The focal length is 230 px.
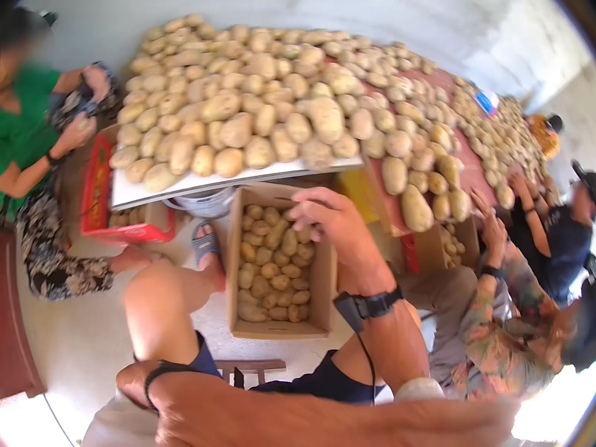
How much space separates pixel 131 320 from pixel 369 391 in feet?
1.418

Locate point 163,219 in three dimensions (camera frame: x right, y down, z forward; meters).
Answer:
(-0.407, -0.015, 0.608)

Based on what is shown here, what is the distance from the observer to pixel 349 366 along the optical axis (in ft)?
1.235

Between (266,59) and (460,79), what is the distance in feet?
3.460

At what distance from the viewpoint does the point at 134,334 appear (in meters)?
0.249

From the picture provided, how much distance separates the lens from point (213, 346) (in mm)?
682

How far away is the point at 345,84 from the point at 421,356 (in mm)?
594

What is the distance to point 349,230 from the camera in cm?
31.4

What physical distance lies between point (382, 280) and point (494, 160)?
83.4 cm

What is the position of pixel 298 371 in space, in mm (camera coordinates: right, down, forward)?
(8, 566, 746)

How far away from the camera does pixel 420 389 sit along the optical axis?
241 mm

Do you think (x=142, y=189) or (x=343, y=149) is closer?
(x=142, y=189)

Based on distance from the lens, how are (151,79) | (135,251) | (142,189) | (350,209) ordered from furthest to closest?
(135,251) > (151,79) > (142,189) > (350,209)

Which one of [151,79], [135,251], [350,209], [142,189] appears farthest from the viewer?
[135,251]

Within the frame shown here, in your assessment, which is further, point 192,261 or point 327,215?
point 192,261

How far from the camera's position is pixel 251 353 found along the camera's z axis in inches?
28.23

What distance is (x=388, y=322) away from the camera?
12.20 inches

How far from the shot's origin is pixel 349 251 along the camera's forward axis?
31.5 centimetres

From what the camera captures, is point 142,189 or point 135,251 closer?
point 142,189

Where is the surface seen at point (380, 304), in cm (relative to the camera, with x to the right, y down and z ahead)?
(12.2, 11.8, 30.4)

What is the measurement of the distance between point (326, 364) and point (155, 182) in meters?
0.514

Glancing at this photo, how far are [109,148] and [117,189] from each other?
400 mm

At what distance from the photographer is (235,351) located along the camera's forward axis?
2.303 ft
